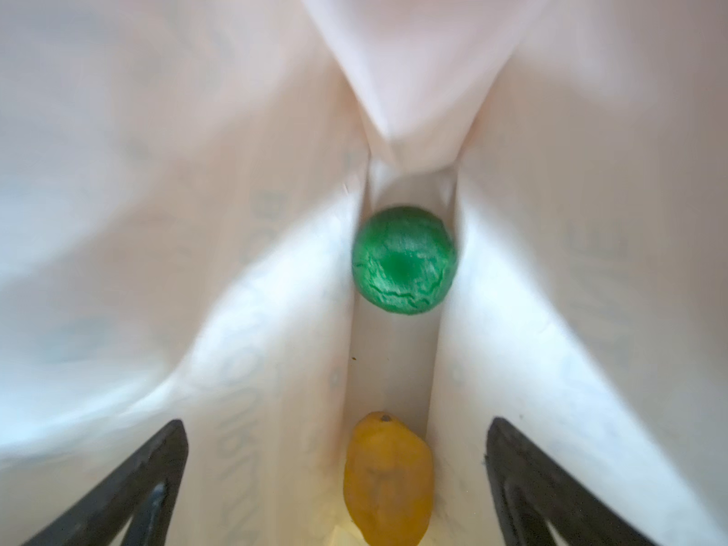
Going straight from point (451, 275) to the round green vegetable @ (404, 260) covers 3.2 cm.
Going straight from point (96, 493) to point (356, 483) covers 17.0 cm.
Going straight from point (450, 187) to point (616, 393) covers 12.8 cm.
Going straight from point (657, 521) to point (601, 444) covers 2.4 cm.
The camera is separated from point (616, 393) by 13.6 cm.
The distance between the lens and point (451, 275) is 19.3 cm.
